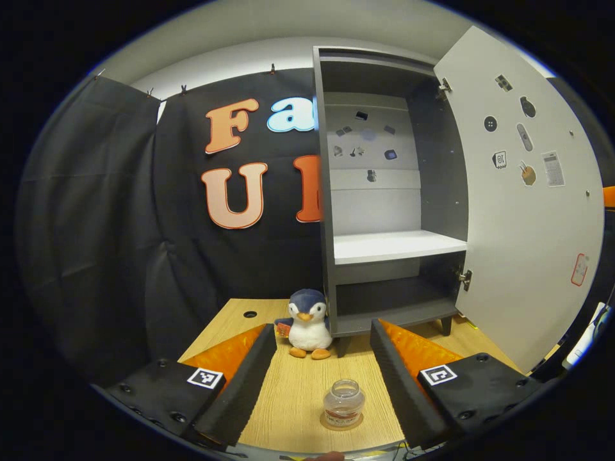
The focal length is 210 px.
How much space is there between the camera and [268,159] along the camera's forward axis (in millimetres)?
843

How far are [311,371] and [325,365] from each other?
0.05m

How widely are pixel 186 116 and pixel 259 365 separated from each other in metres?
1.27

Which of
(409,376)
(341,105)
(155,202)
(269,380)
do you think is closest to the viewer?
(409,376)

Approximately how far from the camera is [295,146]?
83.4 cm

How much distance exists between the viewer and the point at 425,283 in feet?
1.98

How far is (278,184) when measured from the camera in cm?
85.0

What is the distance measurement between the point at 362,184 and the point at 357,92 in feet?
1.42

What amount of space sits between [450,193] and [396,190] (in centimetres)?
20.6

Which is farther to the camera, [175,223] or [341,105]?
[175,223]

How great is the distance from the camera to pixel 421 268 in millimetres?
656

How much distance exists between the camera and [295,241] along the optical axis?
0.88 metres

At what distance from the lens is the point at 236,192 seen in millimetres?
866

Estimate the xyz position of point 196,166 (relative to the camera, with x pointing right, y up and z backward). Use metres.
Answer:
(-0.548, 0.359, -0.859)

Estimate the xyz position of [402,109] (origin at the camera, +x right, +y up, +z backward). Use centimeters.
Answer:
(36.3, 54.2, -60.7)

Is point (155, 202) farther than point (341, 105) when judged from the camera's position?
Yes

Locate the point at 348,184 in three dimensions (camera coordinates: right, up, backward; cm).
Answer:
(13.5, 17.5, -66.0)

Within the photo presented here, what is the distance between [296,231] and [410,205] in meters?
0.48

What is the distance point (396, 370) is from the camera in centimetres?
7.5

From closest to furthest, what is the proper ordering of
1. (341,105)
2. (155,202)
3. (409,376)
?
(409,376)
(341,105)
(155,202)

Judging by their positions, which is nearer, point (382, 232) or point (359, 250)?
point (359, 250)

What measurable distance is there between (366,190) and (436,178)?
0.801ft

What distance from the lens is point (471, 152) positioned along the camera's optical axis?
335mm
